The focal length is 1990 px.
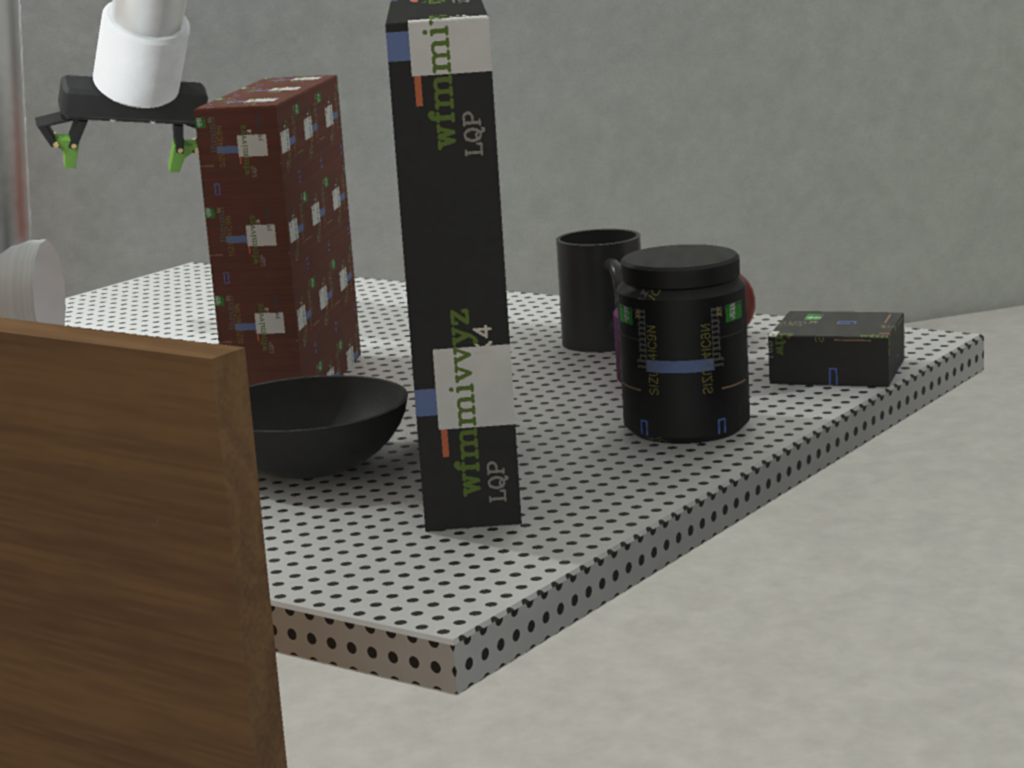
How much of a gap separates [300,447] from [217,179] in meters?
0.238

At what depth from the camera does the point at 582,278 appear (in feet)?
4.946

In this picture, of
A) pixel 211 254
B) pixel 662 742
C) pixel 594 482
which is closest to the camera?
pixel 594 482

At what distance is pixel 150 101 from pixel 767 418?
625 mm

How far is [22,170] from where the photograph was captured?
1.341m

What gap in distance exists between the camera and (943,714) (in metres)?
2.985

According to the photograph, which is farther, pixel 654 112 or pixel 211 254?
pixel 654 112

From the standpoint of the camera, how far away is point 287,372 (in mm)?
1387

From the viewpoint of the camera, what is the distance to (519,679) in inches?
126.40

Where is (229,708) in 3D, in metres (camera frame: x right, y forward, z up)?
(-0.121, 0.855, -0.139)

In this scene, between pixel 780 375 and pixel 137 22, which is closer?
pixel 780 375

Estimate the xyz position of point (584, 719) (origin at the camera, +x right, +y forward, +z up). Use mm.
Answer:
(111, 3048, -514)

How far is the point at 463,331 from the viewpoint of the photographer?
1.113 metres

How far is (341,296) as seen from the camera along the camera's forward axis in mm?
1501

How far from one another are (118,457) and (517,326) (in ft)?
2.580

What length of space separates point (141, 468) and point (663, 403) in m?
0.490

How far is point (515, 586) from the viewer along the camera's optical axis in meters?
1.050

